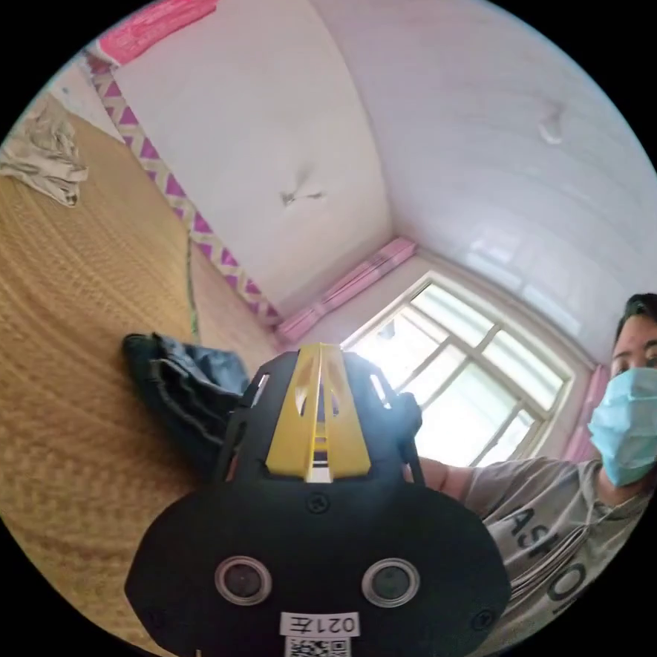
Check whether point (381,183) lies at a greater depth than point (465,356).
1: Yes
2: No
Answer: 1
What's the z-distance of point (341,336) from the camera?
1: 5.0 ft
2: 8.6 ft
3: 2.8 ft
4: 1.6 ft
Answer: 2
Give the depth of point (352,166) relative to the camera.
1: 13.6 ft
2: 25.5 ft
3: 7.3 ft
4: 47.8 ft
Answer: 3
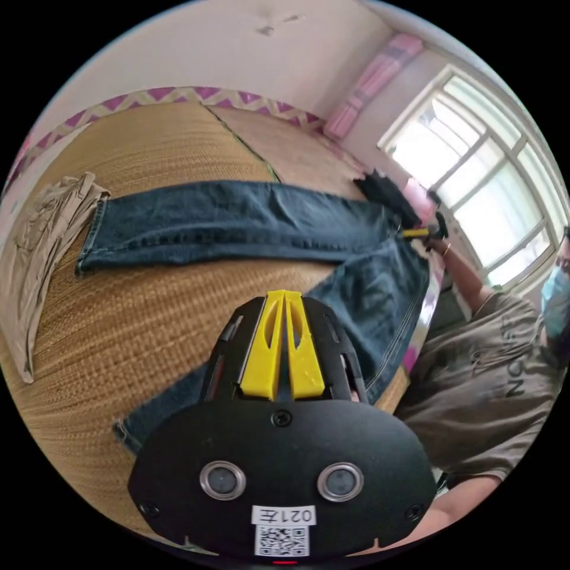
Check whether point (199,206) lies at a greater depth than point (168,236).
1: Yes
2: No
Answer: 1
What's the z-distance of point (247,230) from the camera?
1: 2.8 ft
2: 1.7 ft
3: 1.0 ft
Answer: 3
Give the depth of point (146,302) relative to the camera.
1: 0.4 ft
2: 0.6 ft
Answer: 2
